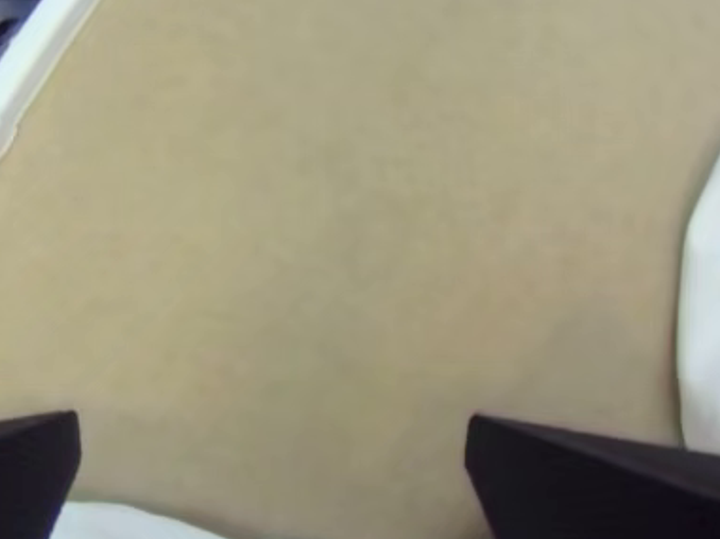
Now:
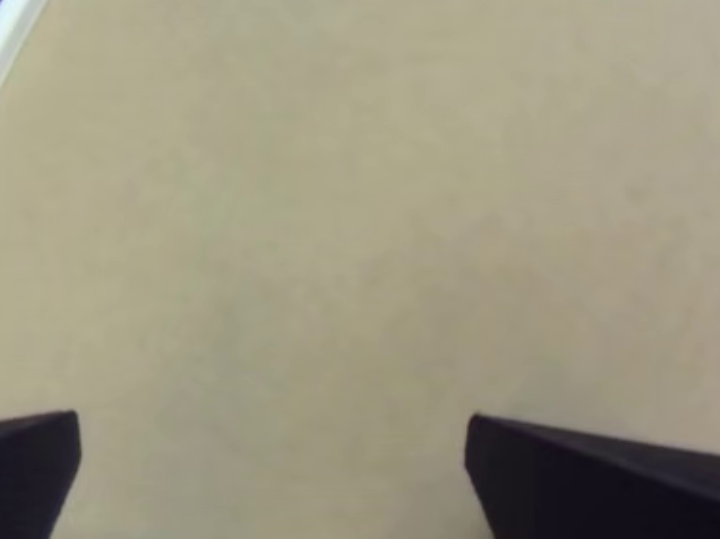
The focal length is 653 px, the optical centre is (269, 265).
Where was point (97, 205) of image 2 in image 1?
[217, 101]
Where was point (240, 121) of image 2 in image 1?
[376, 37]
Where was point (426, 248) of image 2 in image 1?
[555, 185]
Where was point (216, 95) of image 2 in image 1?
[351, 9]
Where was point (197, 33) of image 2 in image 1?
out of view
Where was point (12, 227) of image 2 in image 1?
[117, 116]
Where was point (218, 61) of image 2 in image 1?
out of view
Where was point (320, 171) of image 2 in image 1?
[455, 95]
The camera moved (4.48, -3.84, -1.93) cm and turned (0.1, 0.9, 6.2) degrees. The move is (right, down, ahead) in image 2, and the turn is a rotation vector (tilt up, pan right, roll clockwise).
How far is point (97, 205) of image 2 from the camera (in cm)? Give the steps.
Same point in image 1: (217, 101)
Lens distortion: small
Without the rotation = (217, 101) rotated by (-0.1, -0.9, -6.2) degrees = (189, 109)
Disparity in y = 109 - 205 = -96 px
Pixels from centre = 109 - 265 = -156 px
Depth = (focal length * move down - pixels from centre * move ahead) / disparity = (653 * (-3.84) - (-156) * (-1.93)) / (-96) = (-2507.52 - 301.08) / (-96) = -2808.6 / (-96) = 29.3 cm
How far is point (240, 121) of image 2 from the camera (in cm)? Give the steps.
Same point in image 1: (376, 37)
Lens distortion: too large to triangulate
Estimated depth ≈ 29.3 cm
